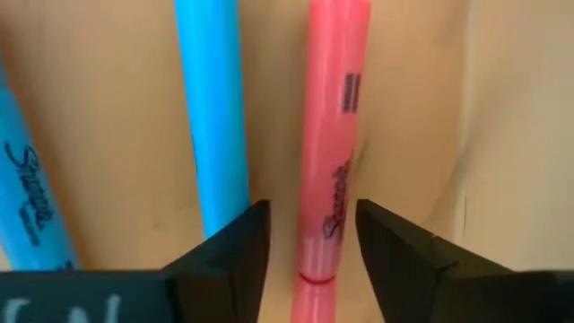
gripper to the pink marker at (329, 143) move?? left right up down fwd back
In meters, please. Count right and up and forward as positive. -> [+0.00, +0.03, -0.01]
